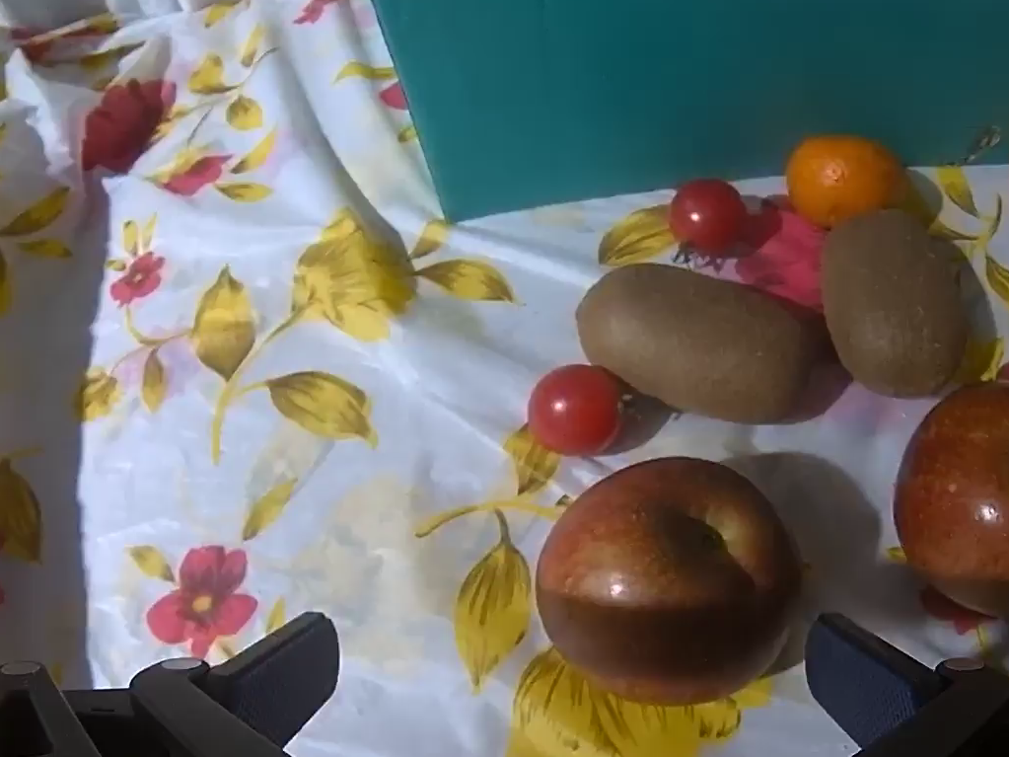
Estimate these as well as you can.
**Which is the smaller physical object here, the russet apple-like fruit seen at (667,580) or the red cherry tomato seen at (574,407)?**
the red cherry tomato

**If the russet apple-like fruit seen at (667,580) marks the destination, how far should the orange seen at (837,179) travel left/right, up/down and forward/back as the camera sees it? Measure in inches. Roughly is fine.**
3 inches left, 5 inches down and 3 inches back

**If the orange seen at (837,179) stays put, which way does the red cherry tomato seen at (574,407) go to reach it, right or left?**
right

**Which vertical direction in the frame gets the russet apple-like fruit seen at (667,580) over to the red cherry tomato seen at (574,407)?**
up

